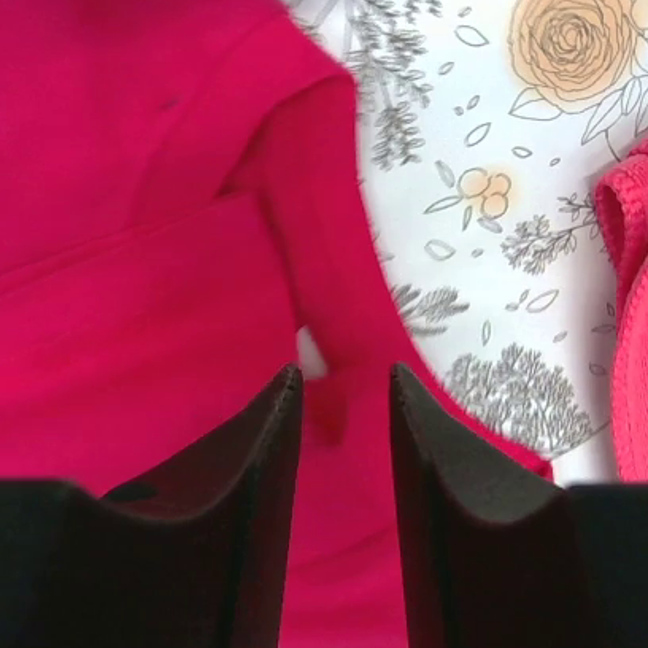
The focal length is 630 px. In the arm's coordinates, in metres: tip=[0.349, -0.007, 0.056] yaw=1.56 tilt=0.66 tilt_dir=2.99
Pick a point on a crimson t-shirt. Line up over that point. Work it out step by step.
Crimson t-shirt: pixel (48, 148)
Where the gripper would land: (332, 336)
Error right in the image ≈ -0.076 m
Error up in the image ≈ 0.053 m
Image right, in the arm's axes = (cos(yaw), sin(yaw)) = (cos(1.56), sin(1.56)) = (0.011, 1.000)
Image up, in the arm's axes = (-sin(yaw), cos(yaw)) = (-1.000, 0.011)
Move = error right × image right + error up × image up = -0.076 × (0.011, 1.000) + 0.053 × (-1.000, 0.011) = (-0.054, -0.075) m
New position = tip + move = (0.349, -0.007) + (-0.054, -0.075) = (0.295, -0.082) m
Distance to move = √((-0.054)² + (-0.075)²) = 0.092 m
Already lined up (within 0.02 m)? 0.092 ≥ 0.02, so no
